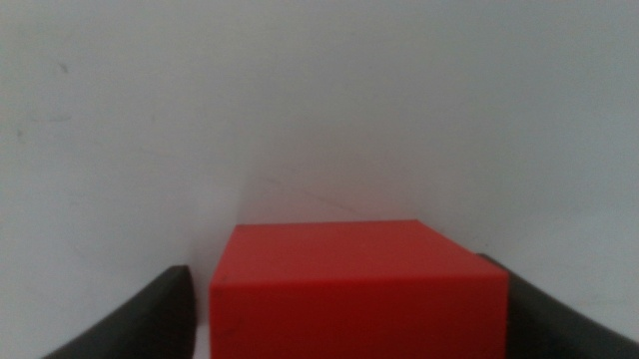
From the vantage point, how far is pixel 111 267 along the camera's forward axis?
0.399 feet

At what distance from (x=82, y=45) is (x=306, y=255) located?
0.263 ft

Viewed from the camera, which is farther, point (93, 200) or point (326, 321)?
point (93, 200)

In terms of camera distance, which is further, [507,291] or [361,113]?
[361,113]

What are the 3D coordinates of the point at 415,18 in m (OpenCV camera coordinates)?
(0.025, -0.045, 0.124)

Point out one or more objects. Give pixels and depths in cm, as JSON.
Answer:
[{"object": "red cube", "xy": [356, 289], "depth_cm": 8.3}]

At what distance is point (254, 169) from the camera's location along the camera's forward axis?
0.402 feet

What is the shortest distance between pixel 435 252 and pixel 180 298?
0.06 metres

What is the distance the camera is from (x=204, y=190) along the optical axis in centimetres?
12.2

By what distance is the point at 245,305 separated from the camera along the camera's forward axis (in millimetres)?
81

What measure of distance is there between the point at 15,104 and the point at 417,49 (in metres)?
0.11

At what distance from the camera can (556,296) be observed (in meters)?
0.13

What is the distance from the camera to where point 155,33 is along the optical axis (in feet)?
0.39

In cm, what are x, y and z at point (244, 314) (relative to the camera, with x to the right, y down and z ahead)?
(-1.4, 2.4, 8.1)

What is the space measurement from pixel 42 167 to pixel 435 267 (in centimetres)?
10.2

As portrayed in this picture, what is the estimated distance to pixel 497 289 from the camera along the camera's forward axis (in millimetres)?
90

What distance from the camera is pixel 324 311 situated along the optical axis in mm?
83
